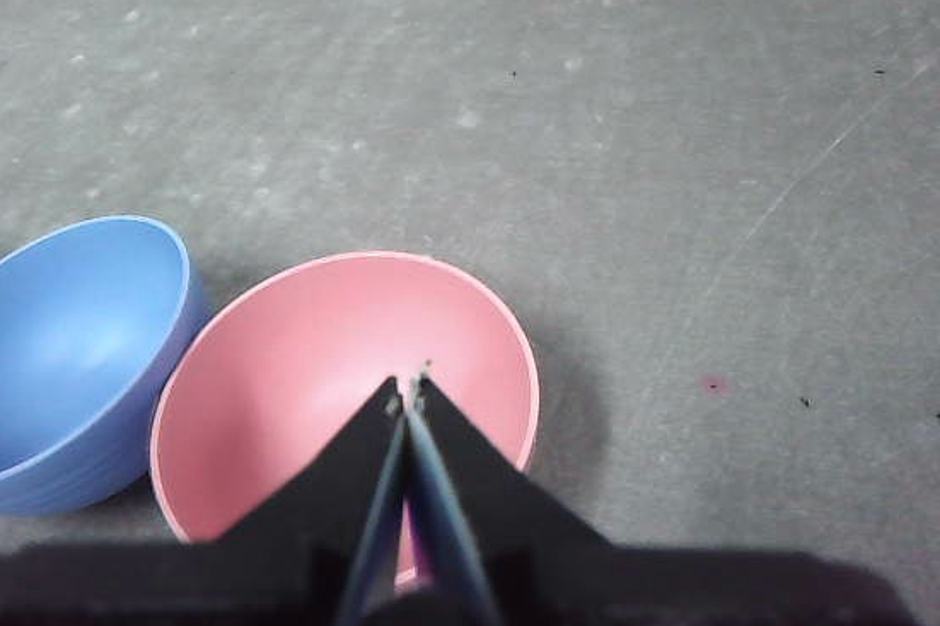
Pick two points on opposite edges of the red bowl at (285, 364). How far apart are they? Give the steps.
Actual size: about 14.7 cm
Edge pixels: (153, 424), (526, 339)
Size in the image = sqrt((526 - 153)^2 + (424 - 339)^2) = 383 px
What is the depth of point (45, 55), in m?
0.668
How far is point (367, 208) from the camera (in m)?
0.469
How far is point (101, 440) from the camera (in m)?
0.296
